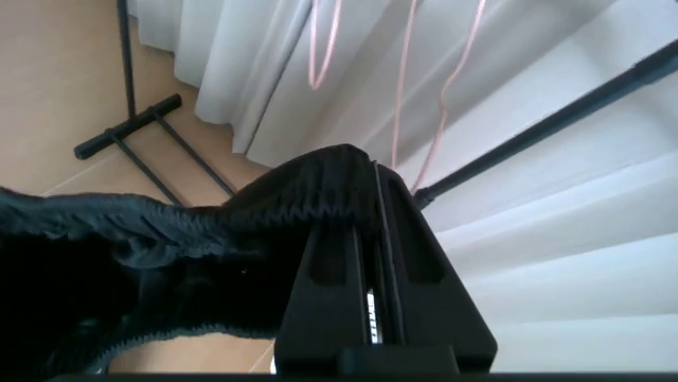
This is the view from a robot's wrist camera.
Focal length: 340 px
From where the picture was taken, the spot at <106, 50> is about 51.7 inches away.
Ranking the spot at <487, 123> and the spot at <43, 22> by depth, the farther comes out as the spot at <43, 22>.
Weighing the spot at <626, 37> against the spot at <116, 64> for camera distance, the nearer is the spot at <626, 37>.
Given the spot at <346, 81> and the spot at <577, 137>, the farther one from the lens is the spot at <346, 81>.
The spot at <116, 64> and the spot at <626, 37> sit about 60.4 inches from each other.
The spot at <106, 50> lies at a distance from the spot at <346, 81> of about 41.3 inches.
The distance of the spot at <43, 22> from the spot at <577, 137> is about 67.9 inches.
